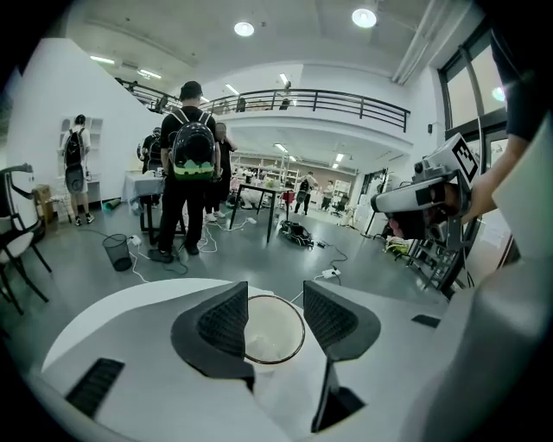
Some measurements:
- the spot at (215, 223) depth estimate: 2.6 m
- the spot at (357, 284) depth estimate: 1.5 m
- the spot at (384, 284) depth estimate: 1.5 m
